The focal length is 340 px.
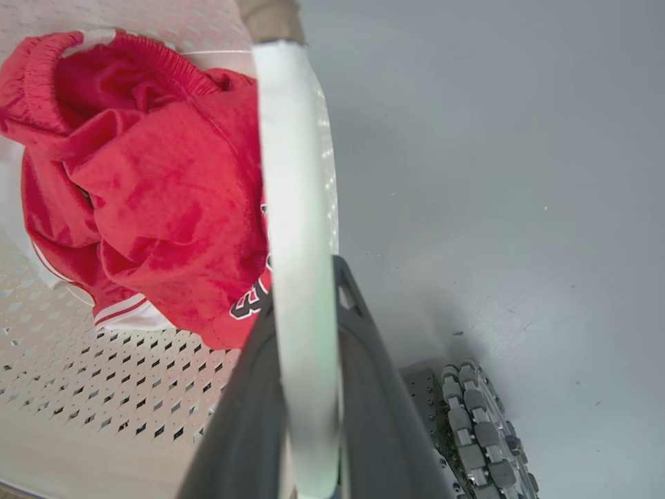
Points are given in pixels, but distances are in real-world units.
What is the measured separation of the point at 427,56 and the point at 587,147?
8.33 inches

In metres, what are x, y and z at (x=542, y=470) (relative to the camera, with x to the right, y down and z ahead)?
(0.313, 0.330, 0.523)

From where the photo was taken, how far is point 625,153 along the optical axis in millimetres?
398

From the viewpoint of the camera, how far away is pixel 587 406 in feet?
1.59

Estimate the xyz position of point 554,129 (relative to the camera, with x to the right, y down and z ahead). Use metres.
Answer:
(0.254, -0.138, 0.405)

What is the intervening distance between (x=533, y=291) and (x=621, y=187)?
154 mm

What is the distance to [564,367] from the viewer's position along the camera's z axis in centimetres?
47.7

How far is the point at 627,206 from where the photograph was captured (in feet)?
1.35

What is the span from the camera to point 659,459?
0.48 metres

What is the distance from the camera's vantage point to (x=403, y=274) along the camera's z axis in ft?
1.58

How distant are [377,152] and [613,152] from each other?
265 mm

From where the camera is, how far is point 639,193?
40.6 centimetres

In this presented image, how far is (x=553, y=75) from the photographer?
1.286 ft

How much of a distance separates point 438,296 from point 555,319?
14.9cm

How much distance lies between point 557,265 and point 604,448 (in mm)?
286

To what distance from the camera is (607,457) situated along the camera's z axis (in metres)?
0.50

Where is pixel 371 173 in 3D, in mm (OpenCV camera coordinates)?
(50, -100, 457)

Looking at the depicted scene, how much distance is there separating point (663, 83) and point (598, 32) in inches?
3.47
